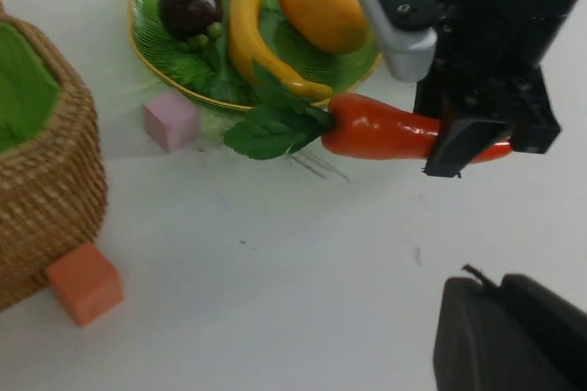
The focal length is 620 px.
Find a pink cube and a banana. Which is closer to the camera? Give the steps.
Pink cube: pixel (171, 117), depth: about 50.3 cm
Banana: pixel (247, 46), depth: about 55.6 cm
Compare the depths: 50.3 < 55.6
Answer: pink cube
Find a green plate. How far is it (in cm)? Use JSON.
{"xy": [201, 74], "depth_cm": 57.4}
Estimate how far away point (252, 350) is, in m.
0.425
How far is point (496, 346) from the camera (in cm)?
8.7
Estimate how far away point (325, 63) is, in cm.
58.7
